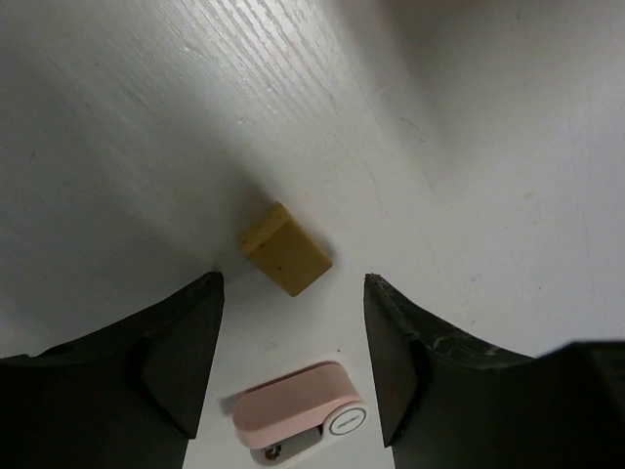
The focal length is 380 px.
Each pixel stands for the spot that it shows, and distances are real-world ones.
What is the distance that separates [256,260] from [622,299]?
1.128 feet

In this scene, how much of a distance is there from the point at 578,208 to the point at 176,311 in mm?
233

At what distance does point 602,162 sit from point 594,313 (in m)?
0.167

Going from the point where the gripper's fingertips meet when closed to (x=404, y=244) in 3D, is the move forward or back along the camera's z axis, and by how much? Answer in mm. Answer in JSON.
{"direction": "forward", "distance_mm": 32}

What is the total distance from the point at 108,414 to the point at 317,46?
111 millimetres

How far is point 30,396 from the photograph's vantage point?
4.9cm

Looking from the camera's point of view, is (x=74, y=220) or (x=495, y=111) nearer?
(x=74, y=220)

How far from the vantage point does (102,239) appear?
0.124 metres

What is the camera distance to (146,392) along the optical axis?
7.9 cm

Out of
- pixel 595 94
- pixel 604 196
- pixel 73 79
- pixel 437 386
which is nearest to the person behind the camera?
pixel 437 386

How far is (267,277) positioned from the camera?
0.524 feet

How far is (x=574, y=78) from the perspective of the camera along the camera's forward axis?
0.167m

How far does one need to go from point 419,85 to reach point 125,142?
10.2 centimetres

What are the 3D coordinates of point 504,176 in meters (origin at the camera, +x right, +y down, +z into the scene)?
(0.096, -0.030, 0.183)

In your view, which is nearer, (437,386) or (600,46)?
(437,386)

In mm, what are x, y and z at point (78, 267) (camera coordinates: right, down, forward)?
(-75, 10, 126)

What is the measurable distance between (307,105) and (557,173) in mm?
149

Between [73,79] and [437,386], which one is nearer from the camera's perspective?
[437,386]

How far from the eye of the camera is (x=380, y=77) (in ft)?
0.432

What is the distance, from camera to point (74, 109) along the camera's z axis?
10.3 cm

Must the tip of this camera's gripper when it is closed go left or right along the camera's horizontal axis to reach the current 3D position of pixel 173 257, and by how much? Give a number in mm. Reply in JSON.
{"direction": "left", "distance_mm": 42}

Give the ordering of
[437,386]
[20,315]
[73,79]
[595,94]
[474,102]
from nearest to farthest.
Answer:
[437,386] < [73,79] < [20,315] < [474,102] < [595,94]

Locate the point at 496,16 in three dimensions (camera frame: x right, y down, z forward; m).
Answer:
(0.069, -0.080, 0.136)

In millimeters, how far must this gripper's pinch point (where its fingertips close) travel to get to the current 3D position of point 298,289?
5

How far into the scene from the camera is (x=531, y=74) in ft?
0.513

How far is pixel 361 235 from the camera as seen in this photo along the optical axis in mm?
167

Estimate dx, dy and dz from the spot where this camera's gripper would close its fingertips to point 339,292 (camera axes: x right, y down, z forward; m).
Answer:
(0.021, 0.009, 0.031)
